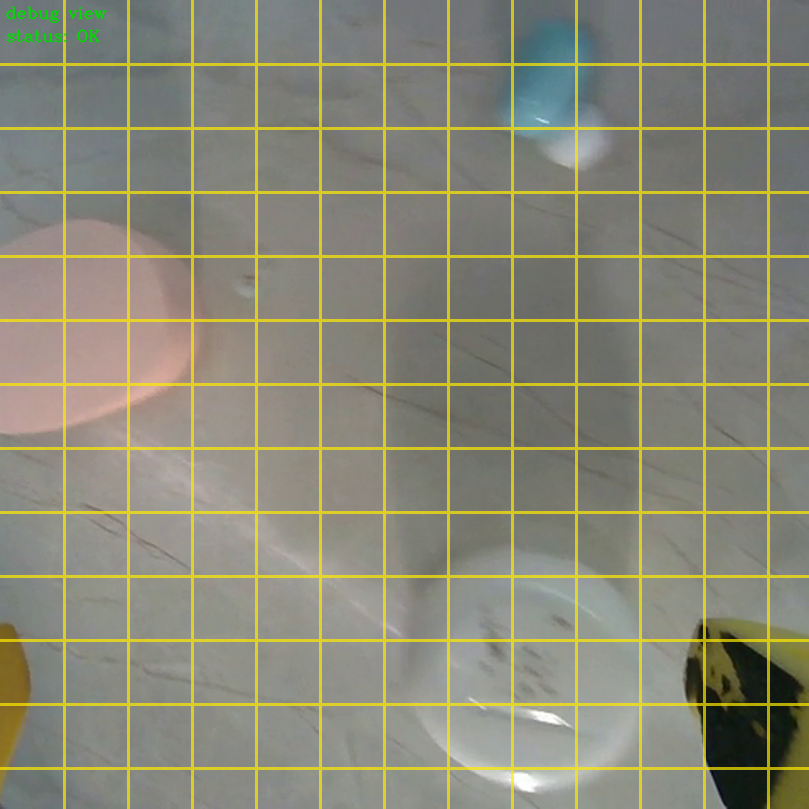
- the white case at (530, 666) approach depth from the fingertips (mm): 29
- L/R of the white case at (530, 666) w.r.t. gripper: right
